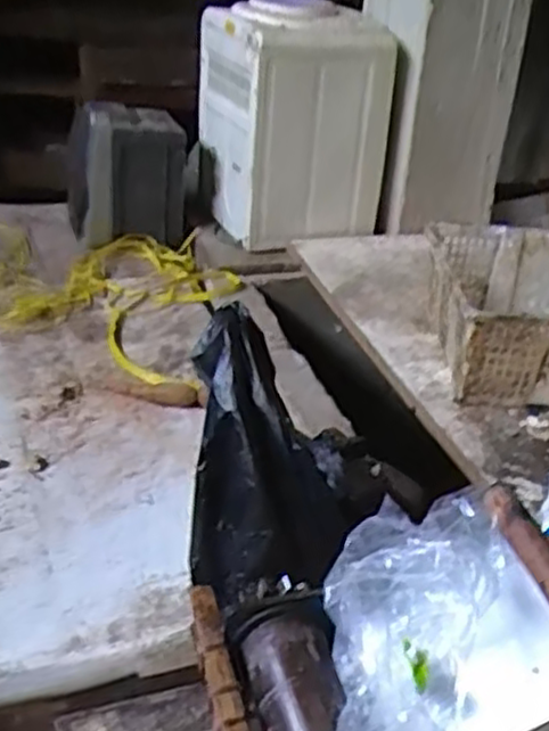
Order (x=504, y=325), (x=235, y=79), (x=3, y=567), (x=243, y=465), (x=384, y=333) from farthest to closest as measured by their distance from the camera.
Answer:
(x=235, y=79)
(x=384, y=333)
(x=504, y=325)
(x=3, y=567)
(x=243, y=465)

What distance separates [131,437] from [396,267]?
733 mm

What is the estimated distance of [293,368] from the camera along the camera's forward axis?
4.463ft

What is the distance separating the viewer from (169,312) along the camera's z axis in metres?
1.522

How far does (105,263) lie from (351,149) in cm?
53.0

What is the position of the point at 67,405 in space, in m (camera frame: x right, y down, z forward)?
(-0.297, 0.059, 1.228)

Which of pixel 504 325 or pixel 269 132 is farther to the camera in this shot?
pixel 269 132

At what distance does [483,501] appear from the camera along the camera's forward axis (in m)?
0.542

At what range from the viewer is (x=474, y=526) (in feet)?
1.756

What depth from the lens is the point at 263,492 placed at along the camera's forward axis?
2.791 feet

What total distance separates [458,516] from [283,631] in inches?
5.42

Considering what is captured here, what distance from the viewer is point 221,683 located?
20.48 inches

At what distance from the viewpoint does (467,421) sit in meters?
1.200

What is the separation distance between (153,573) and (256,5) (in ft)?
3.865

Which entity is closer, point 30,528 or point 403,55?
point 30,528

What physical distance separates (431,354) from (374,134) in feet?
1.791

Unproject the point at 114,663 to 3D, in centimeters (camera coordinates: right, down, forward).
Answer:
(-15.9, 29.8, 83.7)

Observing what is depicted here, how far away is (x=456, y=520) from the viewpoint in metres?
0.539

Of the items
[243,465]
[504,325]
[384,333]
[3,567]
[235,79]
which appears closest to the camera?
[243,465]

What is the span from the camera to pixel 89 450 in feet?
3.740

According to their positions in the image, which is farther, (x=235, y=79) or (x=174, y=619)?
(x=235, y=79)

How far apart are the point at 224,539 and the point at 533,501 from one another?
41.6cm

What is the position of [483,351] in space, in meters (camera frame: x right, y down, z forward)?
(0.300, -0.020, 1.186)
